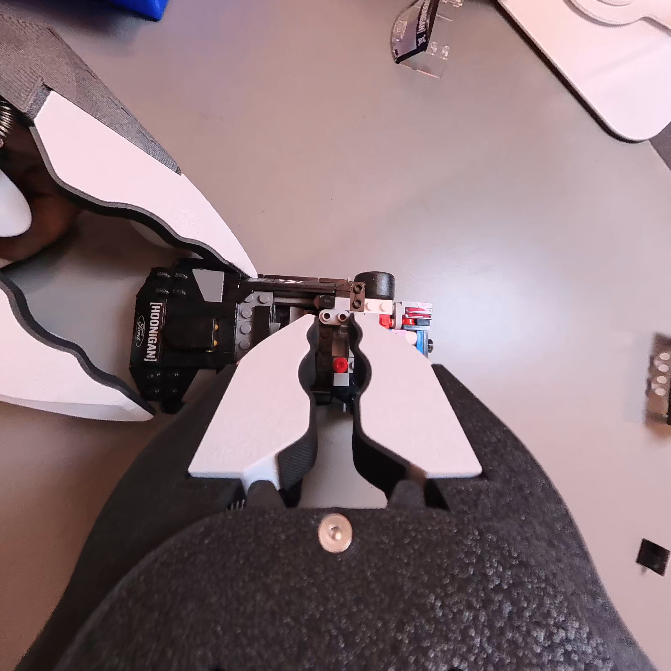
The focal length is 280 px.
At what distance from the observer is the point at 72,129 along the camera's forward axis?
0.096 metres

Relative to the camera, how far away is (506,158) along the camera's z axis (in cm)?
19.5

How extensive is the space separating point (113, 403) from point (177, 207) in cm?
8.5

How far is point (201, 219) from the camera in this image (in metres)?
0.125

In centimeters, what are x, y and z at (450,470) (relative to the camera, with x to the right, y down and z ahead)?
(2.6, 3.1, 6.4)

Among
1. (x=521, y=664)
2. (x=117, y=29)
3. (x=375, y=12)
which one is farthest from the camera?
(x=375, y=12)

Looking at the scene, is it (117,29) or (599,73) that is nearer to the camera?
(117,29)

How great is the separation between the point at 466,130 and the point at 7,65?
0.226 meters

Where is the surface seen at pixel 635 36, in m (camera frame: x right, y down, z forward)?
(0.224, -0.224, 0.211)

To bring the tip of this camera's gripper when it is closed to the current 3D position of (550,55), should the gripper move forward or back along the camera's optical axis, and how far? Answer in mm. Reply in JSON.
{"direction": "forward", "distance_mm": 57}

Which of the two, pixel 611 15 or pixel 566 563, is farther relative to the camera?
pixel 611 15

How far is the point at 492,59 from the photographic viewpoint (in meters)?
0.200

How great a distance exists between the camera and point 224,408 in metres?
0.079

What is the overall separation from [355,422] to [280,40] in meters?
0.245

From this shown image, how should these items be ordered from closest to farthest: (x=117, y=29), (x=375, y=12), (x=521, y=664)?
(x=521, y=664), (x=117, y=29), (x=375, y=12)

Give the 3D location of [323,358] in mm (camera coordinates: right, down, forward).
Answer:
(-6, 12, 145)

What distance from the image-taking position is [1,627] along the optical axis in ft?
0.466

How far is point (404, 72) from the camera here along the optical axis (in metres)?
0.192

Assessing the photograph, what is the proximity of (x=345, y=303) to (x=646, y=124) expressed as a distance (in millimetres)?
268

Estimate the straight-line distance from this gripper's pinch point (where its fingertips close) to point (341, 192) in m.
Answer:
0.092

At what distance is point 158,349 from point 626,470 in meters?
0.292

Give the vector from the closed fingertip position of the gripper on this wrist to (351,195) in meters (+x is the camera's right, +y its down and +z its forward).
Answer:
(0.011, -0.082, 0.037)

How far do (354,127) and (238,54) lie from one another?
8.6 cm

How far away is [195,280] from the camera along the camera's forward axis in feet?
0.455

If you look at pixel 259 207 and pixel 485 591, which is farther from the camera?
pixel 259 207

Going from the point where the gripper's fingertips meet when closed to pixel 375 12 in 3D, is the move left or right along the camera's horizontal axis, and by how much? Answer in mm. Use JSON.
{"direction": "right", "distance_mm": 27}

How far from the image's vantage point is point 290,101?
0.182 meters
